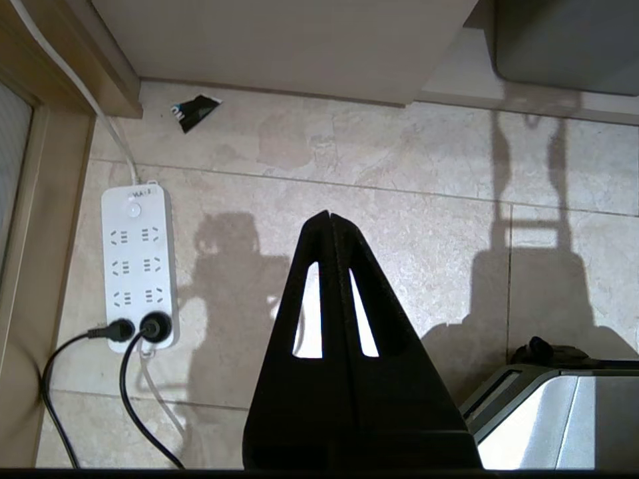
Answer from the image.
(1) white power strip visible? (Y/N)
Solution: Y
